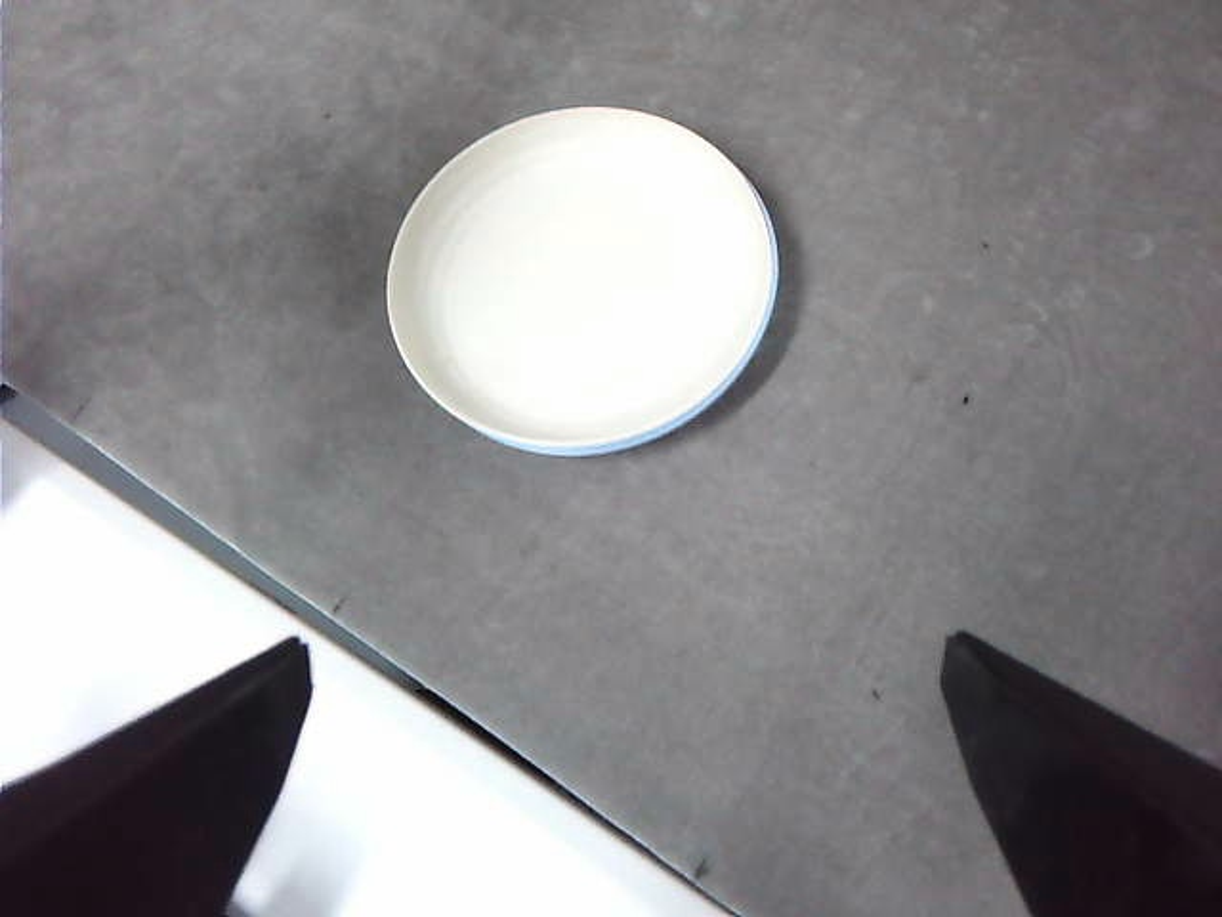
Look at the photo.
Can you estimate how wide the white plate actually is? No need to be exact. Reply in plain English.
Probably around 199 mm.
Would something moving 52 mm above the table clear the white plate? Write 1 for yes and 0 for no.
1
